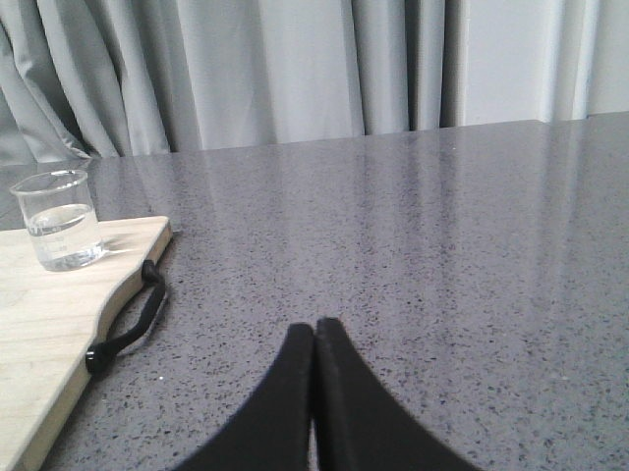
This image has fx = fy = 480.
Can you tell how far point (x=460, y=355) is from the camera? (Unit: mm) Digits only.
252
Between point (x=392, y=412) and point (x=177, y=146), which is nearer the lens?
point (x=392, y=412)
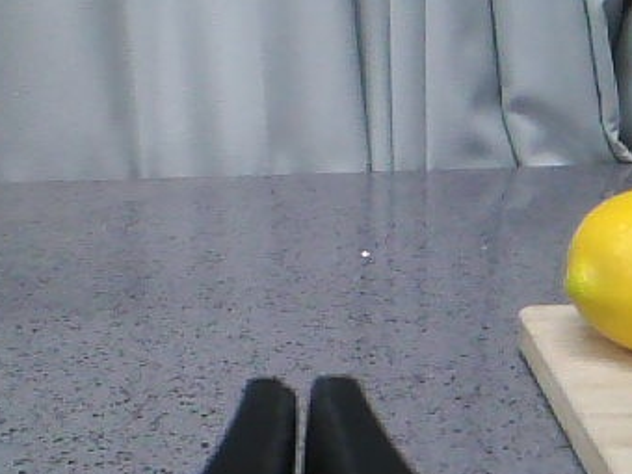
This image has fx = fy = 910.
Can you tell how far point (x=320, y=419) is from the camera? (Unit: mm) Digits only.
101
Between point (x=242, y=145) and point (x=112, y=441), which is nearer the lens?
point (x=112, y=441)
